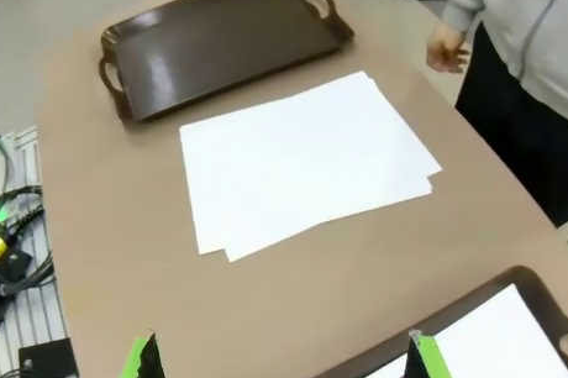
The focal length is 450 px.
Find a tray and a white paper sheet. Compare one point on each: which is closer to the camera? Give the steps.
Tray: pixel (251, 27), depth ~ 73.9 cm
White paper sheet: pixel (309, 158), depth ~ 58.6 cm
Comparison: 58.6 < 73.9
Closer to the camera: white paper sheet
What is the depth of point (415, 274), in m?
0.492
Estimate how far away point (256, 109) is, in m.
0.639
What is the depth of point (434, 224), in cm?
52.3
